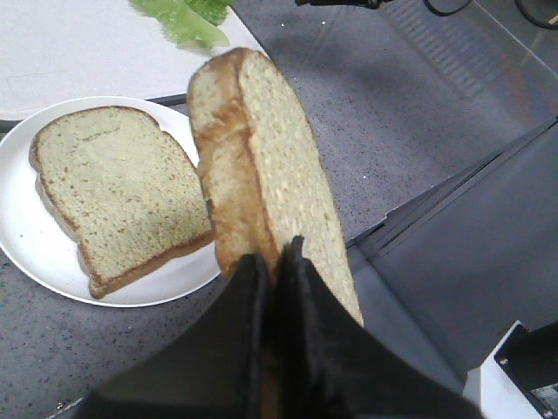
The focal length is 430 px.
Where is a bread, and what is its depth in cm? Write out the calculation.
Pixel: (119, 183)
Opposite edges: (56, 219), (185, 154)
Apparent span = √((185 - 56)² + (219 - 154)²) = 144 px
Actual span ≈ 10.7 cm
Distance = focal length × actual span / apparent span = 430 × 10.7 / 144 = 32.0 cm
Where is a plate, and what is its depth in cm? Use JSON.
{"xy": [33, 240], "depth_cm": 28.7}
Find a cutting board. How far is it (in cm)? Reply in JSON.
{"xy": [66, 50], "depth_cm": 39.4}
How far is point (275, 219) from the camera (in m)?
0.13
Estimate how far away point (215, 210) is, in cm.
12.7
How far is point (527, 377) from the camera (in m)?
0.50
